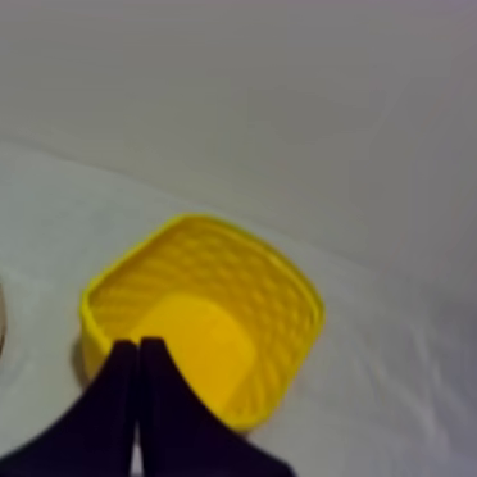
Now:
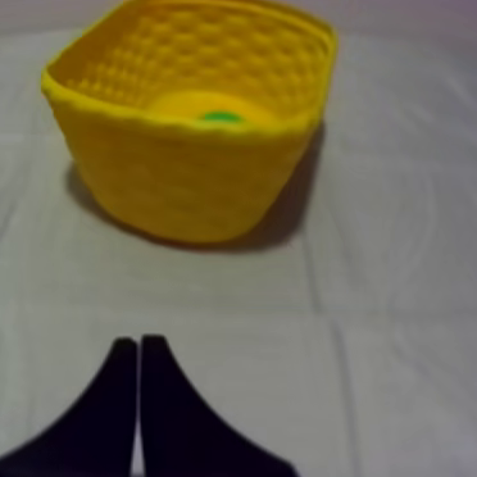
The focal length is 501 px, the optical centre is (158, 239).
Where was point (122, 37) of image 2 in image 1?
[156, 249]
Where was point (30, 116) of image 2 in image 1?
[60, 267]
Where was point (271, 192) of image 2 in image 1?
hidden
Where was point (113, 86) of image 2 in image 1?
[135, 287]
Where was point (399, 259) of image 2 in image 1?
out of view
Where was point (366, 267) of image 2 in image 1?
out of view
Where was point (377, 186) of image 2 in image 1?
[307, 433]
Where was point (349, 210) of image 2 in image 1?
[276, 449]
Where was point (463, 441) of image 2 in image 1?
out of view
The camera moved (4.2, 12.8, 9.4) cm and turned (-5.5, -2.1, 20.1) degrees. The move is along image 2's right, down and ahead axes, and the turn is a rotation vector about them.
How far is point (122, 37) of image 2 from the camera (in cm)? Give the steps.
Same point in image 1: (156, 249)
Lens distortion: too large to triangulate
Depth by eye ≈ 38.8 cm
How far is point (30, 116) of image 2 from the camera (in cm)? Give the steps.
Same point in image 1: (60, 267)
Lens distortion: too large to triangulate
Depth by eye ≈ 45.0 cm
